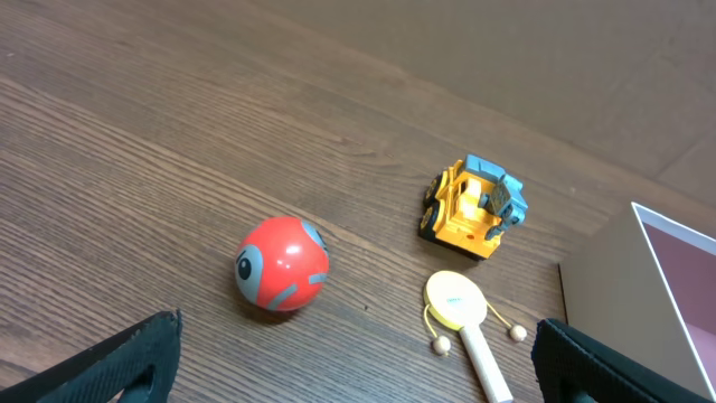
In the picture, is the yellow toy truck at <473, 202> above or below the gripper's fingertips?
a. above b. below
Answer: a.
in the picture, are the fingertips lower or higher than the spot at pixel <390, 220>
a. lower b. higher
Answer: a.
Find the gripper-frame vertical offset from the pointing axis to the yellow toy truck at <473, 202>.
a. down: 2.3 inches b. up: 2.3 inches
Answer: a.
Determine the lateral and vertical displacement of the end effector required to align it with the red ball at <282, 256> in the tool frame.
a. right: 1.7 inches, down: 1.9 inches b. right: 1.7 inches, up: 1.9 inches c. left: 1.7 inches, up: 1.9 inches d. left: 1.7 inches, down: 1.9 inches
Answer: d.
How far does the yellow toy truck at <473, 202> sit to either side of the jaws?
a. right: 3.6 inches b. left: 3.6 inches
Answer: a.
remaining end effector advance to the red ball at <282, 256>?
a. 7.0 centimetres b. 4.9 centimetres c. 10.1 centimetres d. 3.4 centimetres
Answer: c.
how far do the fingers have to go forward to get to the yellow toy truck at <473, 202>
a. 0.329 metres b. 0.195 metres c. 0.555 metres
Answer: b.
